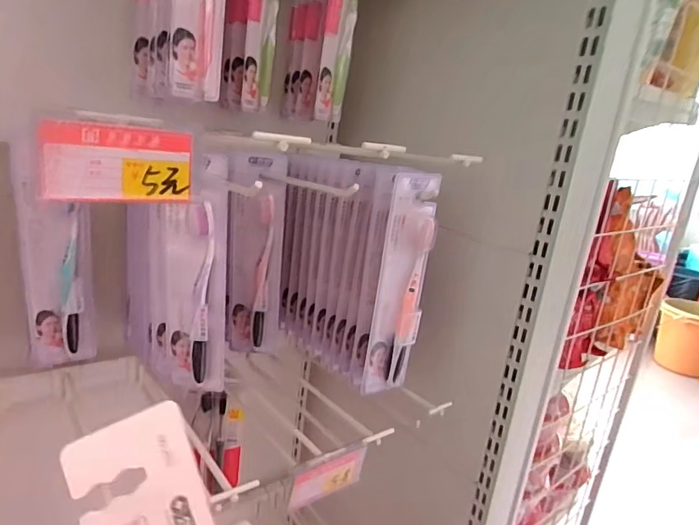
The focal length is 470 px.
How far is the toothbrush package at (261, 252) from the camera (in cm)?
52.6
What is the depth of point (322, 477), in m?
0.41
